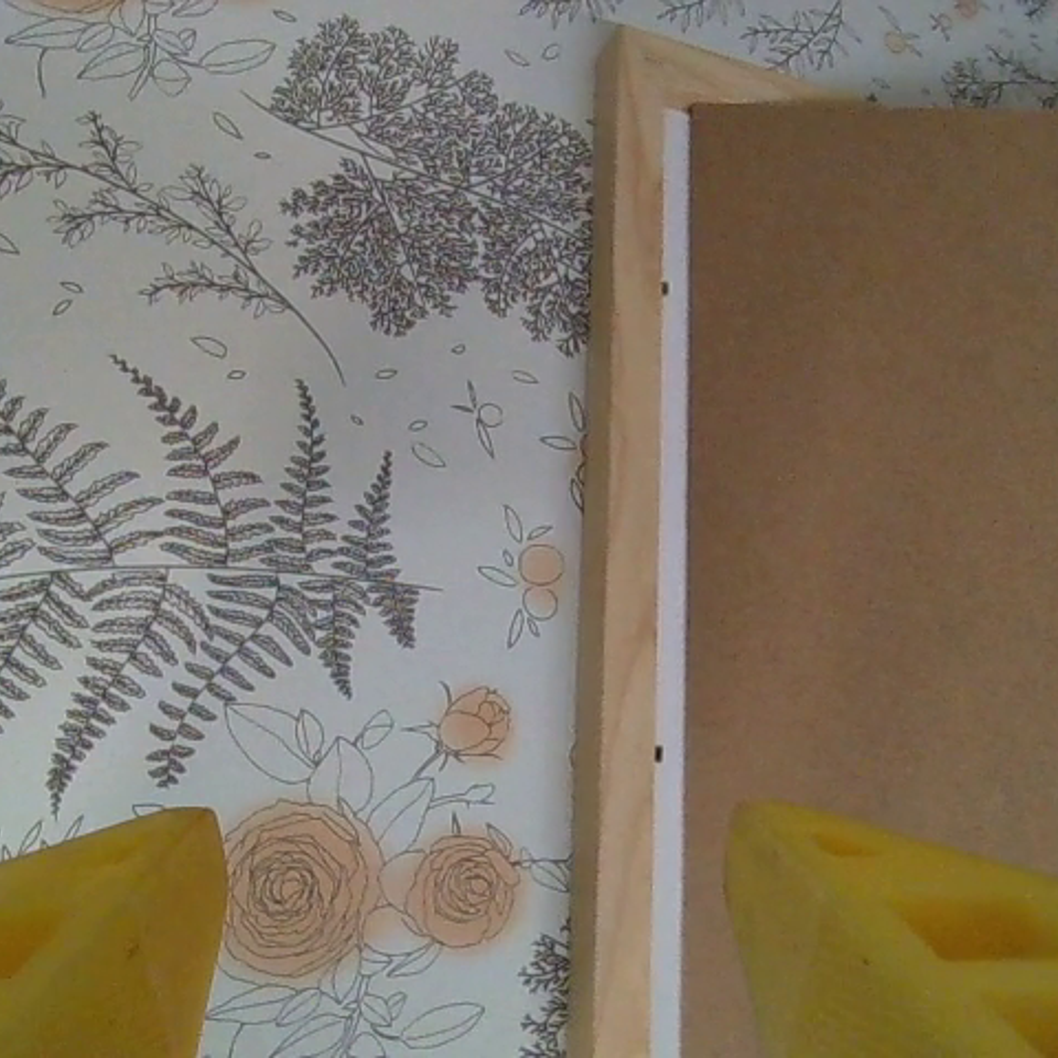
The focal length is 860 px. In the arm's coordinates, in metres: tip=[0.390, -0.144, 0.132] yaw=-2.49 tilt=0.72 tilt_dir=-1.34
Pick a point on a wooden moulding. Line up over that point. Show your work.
Wooden moulding: at (651, 76)
Where the gripper would land: (310, 770)
Gap right in the picture ~ 0.094 m
Gap up in the picture ~ 0.194 m
Picture right, in the arm's axes = (cos(yaw), sin(yaw)) = (cos(-2.49), sin(-2.49)) = (-0.795, -0.606)
Picture up, in the arm's axes = (-sin(yaw), cos(yaw)) = (0.606, -0.795)
Move = gap right * picture right + gap up * picture up = 0.094 * (-0.795, -0.606) + 0.194 * (0.606, -0.795) = (0.043, -0.211) m
Target = tip + move = (0.390, -0.144) + (0.043, -0.211) = (0.433, -0.355) m
Length of the move = sqrt(0.043**2 + (-0.211)**2) = 0.215 m
Lined up before the move (within 0.02 m)? 0.215 >= 0.02, so no
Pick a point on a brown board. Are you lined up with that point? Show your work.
Brown board: at (924, 320)
Where the gripper would land: (310, 770)
Gap right in the picture ~ 0.167 m
Gap up in the picture ~ 0.119 m
Picture right, in the arm's axes = (cos(yaw), sin(yaw)) = (cos(-2.49), sin(-2.49)) = (-0.795, -0.606)
Picture up, in the arm's axes = (-sin(yaw), cos(yaw)) = (0.606, -0.795)
Move = gap right * picture right + gap up * picture up = 0.167 * (-0.795, -0.606) + 0.119 * (0.606, -0.795) = (-0.061, -0.196) m
Target = tip + move = (0.390, -0.144) + (-0.061, -0.196) = (0.329, -0.340) m
Length of the move = sqrt((-0.061)**2 + (-0.196)**2) = 0.205 m
Lined up (within 0.02 m)? 0.205 >= 0.02, so no
